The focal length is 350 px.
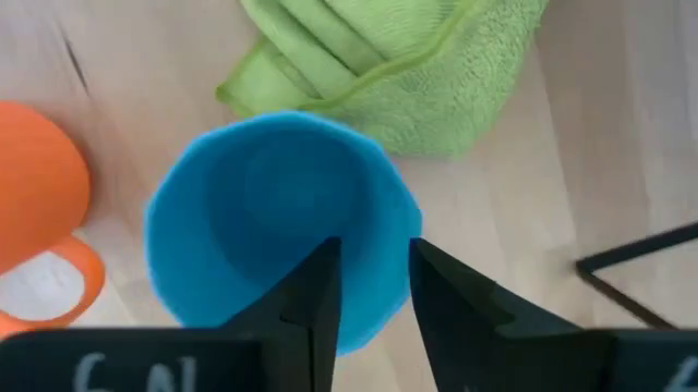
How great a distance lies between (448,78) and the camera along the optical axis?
0.526 feet

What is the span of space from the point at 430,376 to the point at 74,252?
0.747 ft

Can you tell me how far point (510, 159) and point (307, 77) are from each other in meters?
0.13

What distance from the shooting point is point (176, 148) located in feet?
0.65

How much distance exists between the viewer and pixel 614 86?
0.20 m

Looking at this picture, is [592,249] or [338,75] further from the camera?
[592,249]

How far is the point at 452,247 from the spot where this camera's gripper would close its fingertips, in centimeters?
12.4

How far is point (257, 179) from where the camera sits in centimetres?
19.2

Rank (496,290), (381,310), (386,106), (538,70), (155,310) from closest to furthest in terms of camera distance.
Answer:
(496,290)
(381,310)
(386,106)
(538,70)
(155,310)

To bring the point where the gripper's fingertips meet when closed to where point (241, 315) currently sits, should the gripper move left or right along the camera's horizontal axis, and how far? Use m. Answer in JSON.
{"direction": "left", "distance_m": 0.030}

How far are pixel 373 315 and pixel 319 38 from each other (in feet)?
0.41

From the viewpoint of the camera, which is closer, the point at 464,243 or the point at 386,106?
the point at 386,106

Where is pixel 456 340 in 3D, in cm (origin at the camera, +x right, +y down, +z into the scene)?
(2.2, 3.0, 7.4)

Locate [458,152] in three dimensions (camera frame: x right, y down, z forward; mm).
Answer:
(58, -23, 190)

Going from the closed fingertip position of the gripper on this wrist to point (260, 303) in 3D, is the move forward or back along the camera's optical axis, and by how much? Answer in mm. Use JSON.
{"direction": "back", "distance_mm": 43}

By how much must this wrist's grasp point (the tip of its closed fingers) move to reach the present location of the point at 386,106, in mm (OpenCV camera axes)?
(7, -62, 60)

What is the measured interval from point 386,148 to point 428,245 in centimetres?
9.5

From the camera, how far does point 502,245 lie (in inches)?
8.74

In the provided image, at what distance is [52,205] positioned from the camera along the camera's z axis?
16.3cm

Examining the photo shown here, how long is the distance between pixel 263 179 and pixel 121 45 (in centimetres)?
10.1

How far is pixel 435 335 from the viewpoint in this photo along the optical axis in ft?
0.28

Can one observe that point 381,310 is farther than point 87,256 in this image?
No

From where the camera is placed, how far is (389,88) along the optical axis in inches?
6.52

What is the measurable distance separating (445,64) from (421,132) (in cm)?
3.3

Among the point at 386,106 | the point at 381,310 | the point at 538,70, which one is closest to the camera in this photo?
the point at 381,310

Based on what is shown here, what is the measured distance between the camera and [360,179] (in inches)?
7.52

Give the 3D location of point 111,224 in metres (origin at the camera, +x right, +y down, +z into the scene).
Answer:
(-0.140, 0.017, 0.207)
